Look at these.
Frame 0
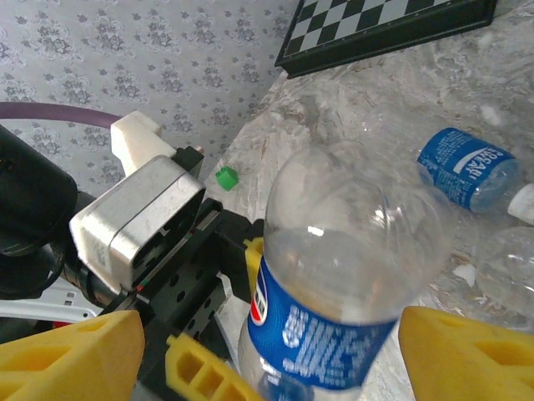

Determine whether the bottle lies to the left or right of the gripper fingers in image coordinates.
right
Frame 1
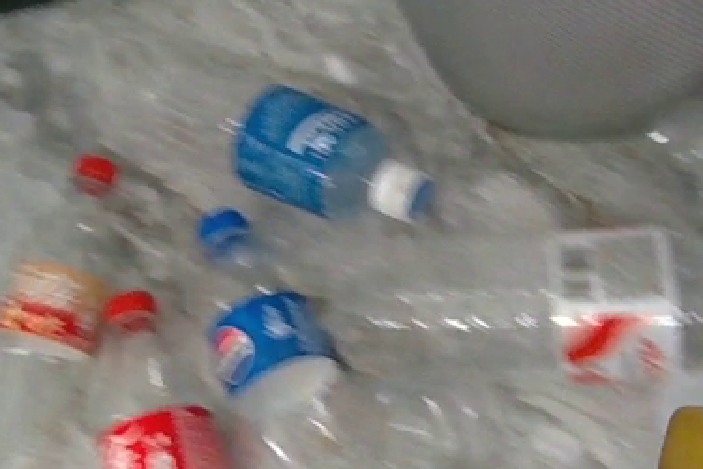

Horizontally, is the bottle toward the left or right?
left
